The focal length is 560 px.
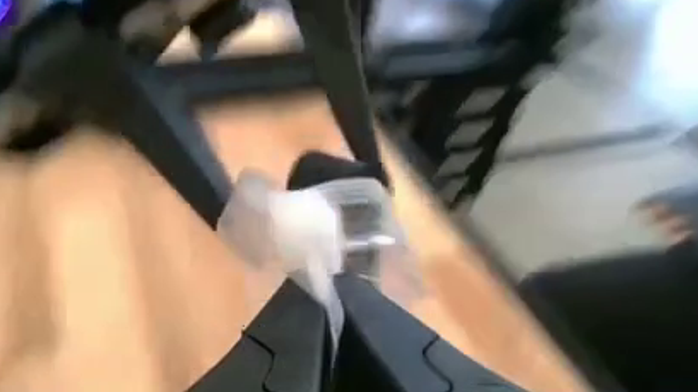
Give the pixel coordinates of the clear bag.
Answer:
(315, 238)

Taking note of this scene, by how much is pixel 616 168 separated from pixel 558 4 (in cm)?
178.0

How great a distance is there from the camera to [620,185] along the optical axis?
2.12 meters

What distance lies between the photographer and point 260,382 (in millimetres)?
61

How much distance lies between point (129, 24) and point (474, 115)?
53.4cm

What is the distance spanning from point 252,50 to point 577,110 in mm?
2281

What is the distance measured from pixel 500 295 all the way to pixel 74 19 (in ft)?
1.04

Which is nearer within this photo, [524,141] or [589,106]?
[524,141]

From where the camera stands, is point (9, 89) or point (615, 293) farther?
point (615, 293)

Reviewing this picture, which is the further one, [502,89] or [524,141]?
[524,141]

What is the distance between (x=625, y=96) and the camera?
8.984ft

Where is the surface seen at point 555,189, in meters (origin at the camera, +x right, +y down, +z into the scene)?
(0.707, -0.023, 2.042)

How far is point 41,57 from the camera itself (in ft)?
0.44

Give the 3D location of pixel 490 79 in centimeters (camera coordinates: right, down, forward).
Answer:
(14.9, -12.5, 62.3)

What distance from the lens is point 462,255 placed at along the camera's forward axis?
40.6 centimetres

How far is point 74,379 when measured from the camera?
0.903ft

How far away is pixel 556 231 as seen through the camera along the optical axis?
72.75 inches

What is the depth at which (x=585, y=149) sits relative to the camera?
90.25 inches
